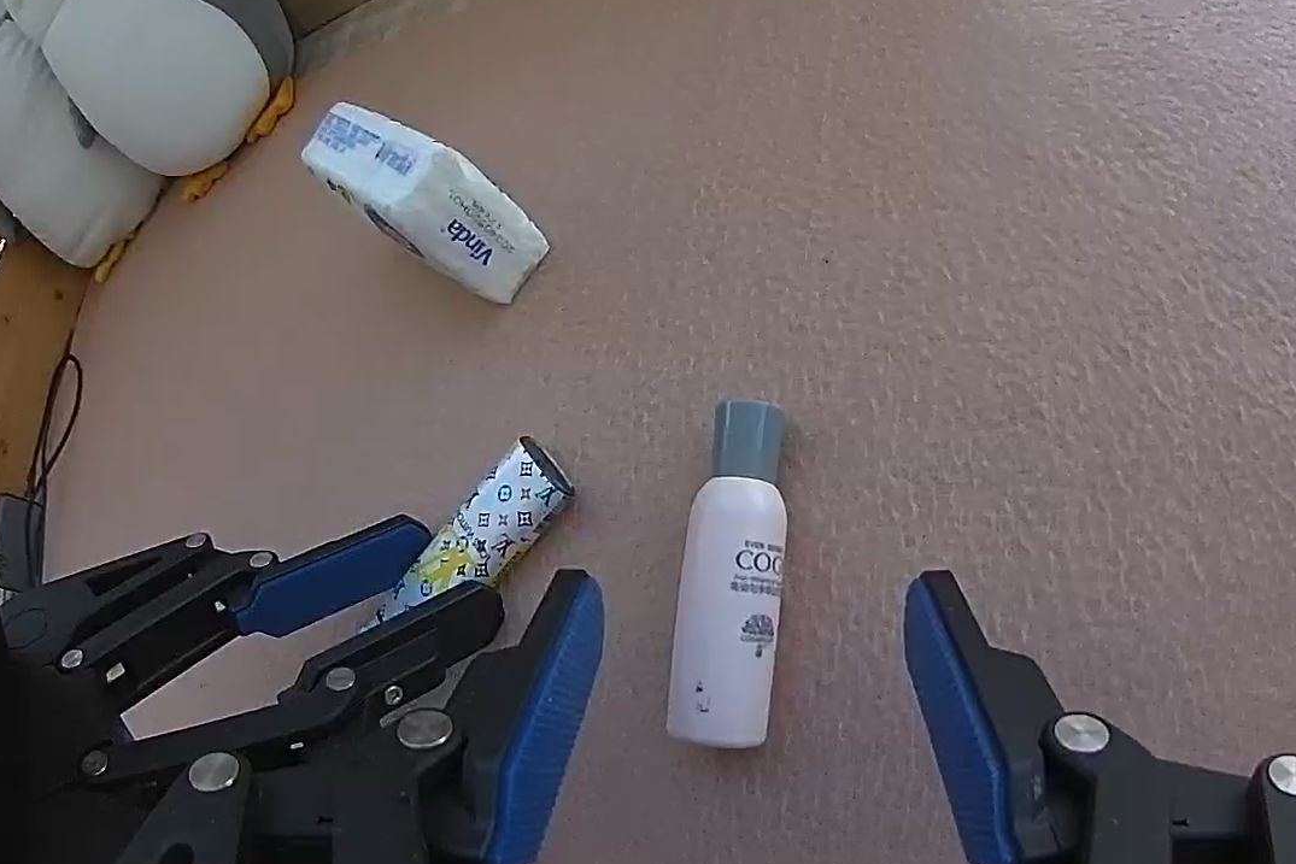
[request] how wide the bottle located at <729, 586> is?
[reply] 2.1 cm
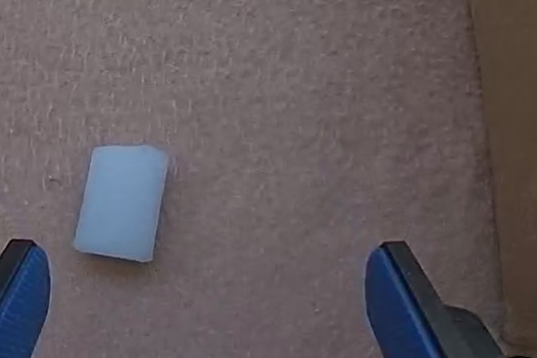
[request] how wide the white block located at <121, 201> is?
Options: 2.2 cm | 1.1 cm
[reply] 2.2 cm
